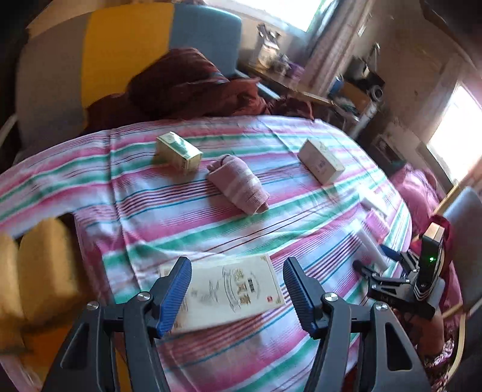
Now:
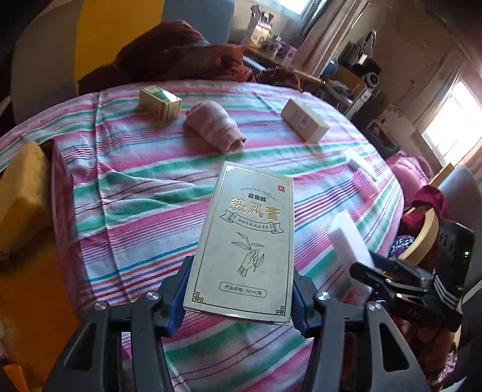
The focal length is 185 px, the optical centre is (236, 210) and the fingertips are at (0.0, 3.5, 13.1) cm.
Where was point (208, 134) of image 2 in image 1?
[233, 196]
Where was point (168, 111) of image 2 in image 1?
[189, 166]
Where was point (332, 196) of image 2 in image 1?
[347, 244]
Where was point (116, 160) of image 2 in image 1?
[142, 227]
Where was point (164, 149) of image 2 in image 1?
[190, 213]
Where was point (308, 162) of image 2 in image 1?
[325, 211]
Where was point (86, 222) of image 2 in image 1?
[123, 295]
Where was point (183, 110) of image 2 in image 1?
[203, 160]
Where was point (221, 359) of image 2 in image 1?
out of view
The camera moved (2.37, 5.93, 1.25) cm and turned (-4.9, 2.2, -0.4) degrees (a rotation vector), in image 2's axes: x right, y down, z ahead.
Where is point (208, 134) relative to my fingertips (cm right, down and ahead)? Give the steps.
Same point in image 1: (233, 196)
Lens distortion: too large to triangulate
Depth: about 21.9 cm
Right of the camera: about -3.5 cm
Down from the camera: about -9.7 cm
Offset = (right, down, depth) - fingertips = (-3.5, -9.7, 21.9) - (0.0, 3.5, 13.1) = (-3.5, -13.2, 8.8) cm
Is that point where the fingertips would close? no
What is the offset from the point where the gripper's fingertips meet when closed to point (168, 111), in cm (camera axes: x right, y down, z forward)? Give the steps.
Same point in image 1: (189, 166)
Lens distortion: too large to triangulate
Depth: about 22.3 cm
Right of the camera: about -9.7 cm
Down from the camera: about -14.1 cm
Offset = (right, down, depth) - fingertips = (-9.7, -14.1, 22.3) - (0.0, 3.5, 13.1) = (-9.7, -17.6, 9.2) cm
Is that point where the fingertips would close? no
